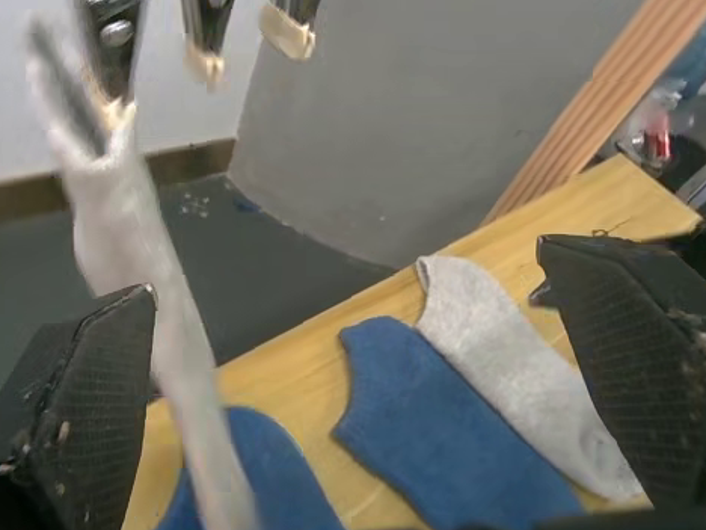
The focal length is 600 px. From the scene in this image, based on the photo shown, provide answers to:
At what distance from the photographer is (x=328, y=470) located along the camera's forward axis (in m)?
0.308

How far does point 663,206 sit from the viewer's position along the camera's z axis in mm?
574

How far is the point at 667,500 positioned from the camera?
0.078 metres

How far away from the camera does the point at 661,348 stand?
0.077 meters

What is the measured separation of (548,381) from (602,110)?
257 millimetres

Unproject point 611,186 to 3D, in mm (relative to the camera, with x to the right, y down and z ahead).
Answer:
(236, -72, 565)

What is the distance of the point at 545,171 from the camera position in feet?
1.830

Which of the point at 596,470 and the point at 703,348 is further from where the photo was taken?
the point at 596,470

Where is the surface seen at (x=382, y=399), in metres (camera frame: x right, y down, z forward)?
(0.015, 0.074, 0.335)

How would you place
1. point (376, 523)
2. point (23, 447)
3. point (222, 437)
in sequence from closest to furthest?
point (23, 447)
point (222, 437)
point (376, 523)

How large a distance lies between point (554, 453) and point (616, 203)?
0.939 ft

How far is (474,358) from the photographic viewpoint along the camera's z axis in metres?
0.369

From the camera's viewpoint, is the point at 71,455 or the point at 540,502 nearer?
the point at 71,455

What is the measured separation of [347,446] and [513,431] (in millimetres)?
101

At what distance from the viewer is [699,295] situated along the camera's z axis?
0.078 m

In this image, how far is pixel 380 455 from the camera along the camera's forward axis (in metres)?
0.315

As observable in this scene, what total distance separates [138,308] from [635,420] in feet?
0.251

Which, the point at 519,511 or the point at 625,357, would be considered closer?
the point at 625,357

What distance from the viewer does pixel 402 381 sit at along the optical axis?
34.6 centimetres

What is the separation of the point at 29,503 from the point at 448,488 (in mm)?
288

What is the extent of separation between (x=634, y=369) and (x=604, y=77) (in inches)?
18.95

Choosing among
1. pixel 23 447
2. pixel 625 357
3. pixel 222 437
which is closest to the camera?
pixel 23 447

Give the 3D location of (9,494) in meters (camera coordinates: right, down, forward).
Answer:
(-0.036, 0.024, 0.060)
